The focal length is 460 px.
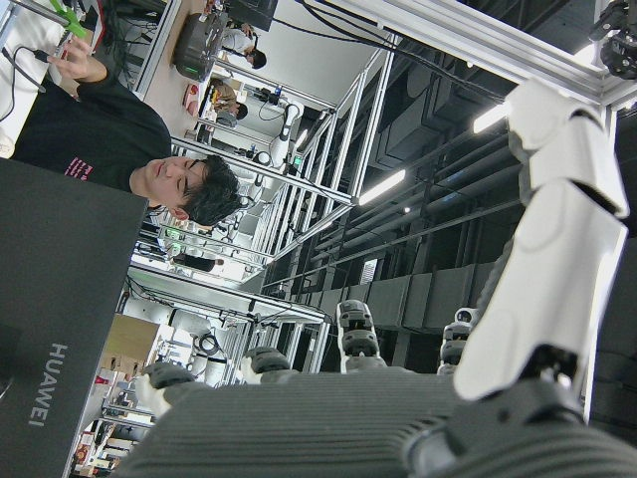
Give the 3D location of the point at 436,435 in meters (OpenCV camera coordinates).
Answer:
(0.019, 0.032, 0.077)

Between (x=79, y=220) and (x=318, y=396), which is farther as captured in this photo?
(x=79, y=220)

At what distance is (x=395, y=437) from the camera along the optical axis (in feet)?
0.257

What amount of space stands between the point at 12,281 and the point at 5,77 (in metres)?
0.599

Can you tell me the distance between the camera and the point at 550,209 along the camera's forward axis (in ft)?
0.271

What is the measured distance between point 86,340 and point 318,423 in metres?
0.600

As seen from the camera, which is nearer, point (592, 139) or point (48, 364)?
point (592, 139)

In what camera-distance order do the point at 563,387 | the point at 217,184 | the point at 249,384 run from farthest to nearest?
the point at 217,184 → the point at 249,384 → the point at 563,387

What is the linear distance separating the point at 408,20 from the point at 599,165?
2.020 feet

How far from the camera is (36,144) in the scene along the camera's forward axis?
1.268m

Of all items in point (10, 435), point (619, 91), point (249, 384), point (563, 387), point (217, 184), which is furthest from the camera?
point (217, 184)

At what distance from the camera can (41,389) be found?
0.576m

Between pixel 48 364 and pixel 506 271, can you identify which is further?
pixel 48 364

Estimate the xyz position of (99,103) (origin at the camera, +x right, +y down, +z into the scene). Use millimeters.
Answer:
(-648, -409, 1353)

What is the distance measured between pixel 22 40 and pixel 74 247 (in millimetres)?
662

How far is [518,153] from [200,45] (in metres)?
2.708

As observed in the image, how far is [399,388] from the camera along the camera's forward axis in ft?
0.297

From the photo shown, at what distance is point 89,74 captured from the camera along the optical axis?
1.279m

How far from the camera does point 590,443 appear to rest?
0.064 m

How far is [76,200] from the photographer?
2.006ft

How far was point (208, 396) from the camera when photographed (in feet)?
0.292

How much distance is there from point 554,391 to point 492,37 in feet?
2.244

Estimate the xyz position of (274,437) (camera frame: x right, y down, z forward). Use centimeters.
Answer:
(-0.8, 3.4, 8.0)
